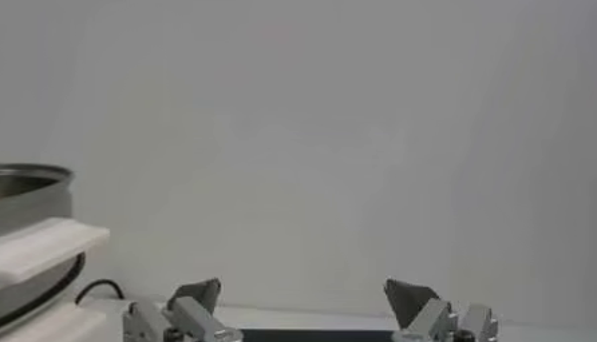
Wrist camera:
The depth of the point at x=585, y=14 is 49.6 cm.
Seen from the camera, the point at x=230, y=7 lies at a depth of 55.3 cm.
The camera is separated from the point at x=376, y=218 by 56.5 cm.
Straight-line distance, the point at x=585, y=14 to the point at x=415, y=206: 27.8 cm.
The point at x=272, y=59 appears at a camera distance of 55.4 cm.
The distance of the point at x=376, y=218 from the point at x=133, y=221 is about 33.8 cm.
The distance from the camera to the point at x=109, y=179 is 61.5 cm.
